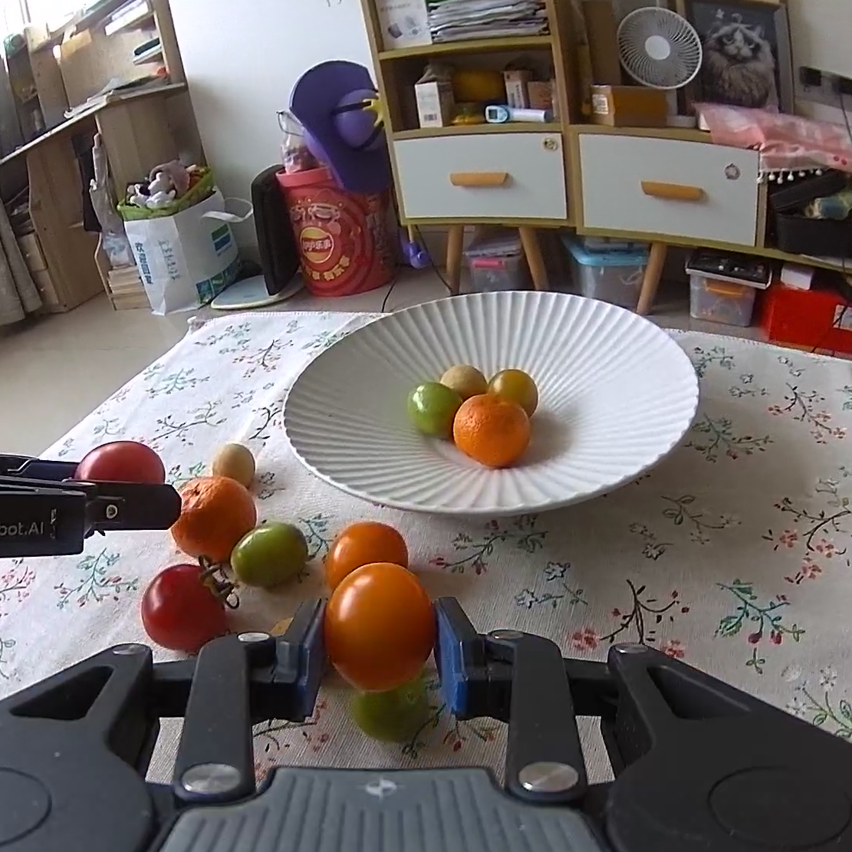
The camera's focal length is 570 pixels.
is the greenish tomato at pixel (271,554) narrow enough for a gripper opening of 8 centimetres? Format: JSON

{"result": true}

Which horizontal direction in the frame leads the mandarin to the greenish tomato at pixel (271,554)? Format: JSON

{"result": "left"}

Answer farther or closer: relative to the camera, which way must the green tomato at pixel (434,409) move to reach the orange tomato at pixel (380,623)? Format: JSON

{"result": "closer"}

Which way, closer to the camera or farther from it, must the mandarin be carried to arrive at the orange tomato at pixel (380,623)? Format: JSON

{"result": "closer"}

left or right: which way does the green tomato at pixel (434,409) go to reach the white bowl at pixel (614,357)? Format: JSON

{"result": "right"}

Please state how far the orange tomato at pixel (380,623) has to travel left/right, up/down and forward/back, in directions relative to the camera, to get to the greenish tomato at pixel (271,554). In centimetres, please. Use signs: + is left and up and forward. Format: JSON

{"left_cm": 4.6, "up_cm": 0.1, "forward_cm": 11.3}

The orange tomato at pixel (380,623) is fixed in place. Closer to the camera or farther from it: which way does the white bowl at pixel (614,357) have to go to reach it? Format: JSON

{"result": "closer"}

